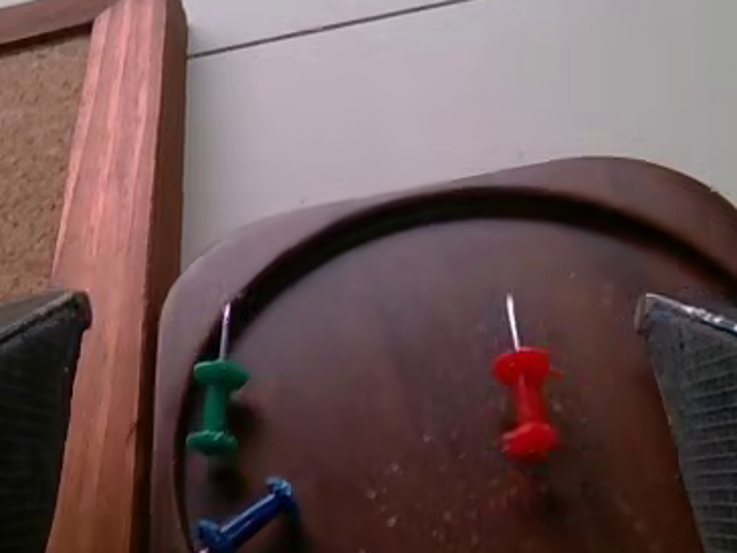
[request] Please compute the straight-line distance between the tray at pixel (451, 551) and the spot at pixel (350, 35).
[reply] Estimated: 0.130m.
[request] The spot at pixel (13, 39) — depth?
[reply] The spot at pixel (13, 39) sits about 0.185m away.
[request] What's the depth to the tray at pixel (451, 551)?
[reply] 0.104m from the camera.
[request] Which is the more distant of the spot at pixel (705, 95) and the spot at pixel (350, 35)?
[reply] It's the spot at pixel (350, 35).
